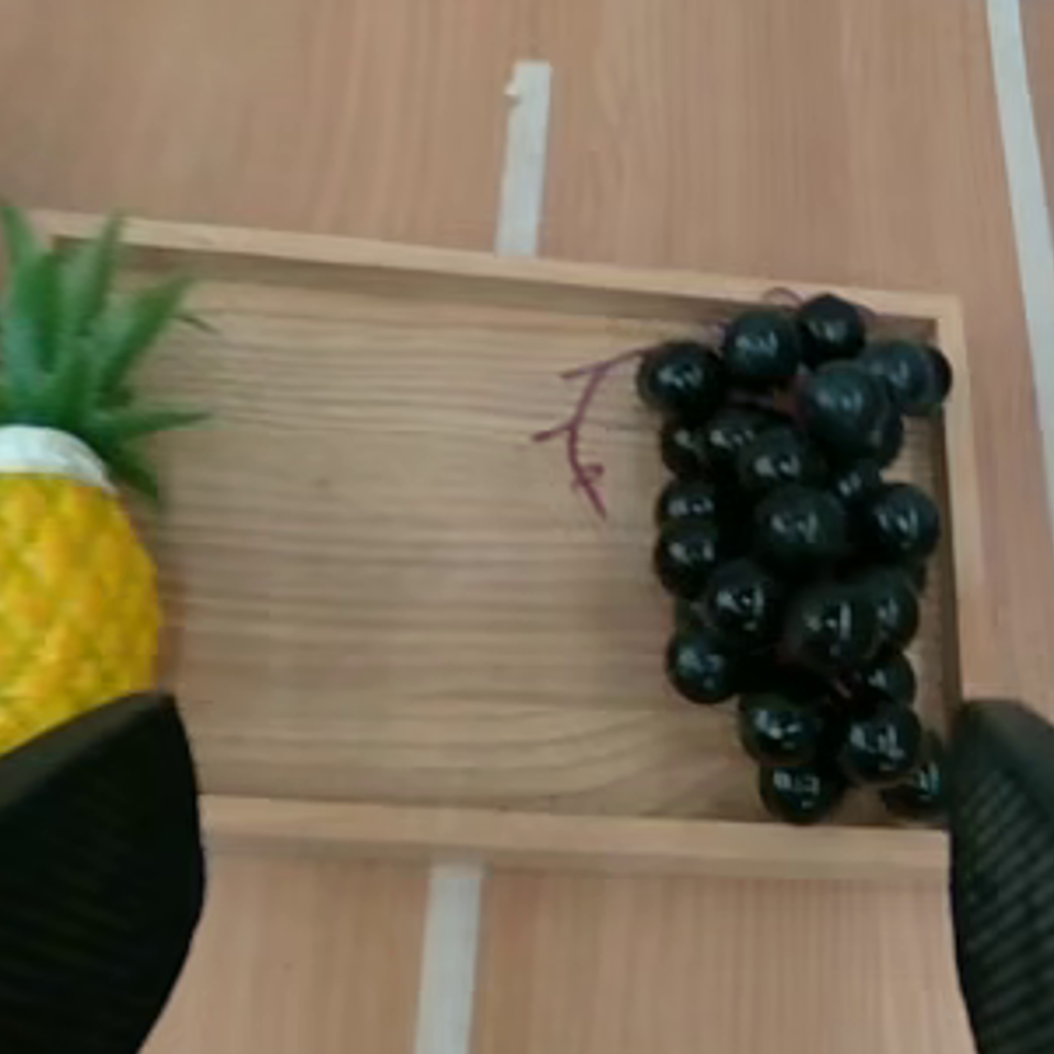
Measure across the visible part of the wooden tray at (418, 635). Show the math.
True size ≈ 16.0 cm
Edges: (521, 864), (546, 262)
Apparent size = √((546 − 521)² + (864 − 262)²) = 603 px
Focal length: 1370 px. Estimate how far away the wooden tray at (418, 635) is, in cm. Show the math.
Distance from the camera = focal length × true size / apparent size = 1370 × 16.0 / 603 = 36.4 cm
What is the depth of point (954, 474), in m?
0.370
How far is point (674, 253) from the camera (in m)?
0.419
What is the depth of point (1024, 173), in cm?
45.2
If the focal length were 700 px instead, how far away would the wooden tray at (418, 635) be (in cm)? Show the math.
Distance from the camera = focal length × true size / apparent size = 700 × 16.0 / 603 = 18.6 cm
